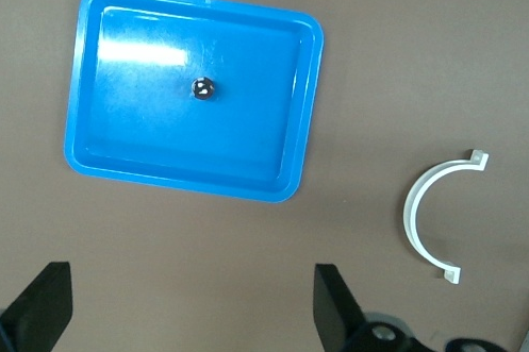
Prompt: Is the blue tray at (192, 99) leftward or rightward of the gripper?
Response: Hmm, left.

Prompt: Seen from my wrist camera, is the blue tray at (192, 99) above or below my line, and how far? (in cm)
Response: Jog 7.0 centimetres up.

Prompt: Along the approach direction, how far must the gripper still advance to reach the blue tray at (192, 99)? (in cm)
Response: Around 43.7 centimetres to go.

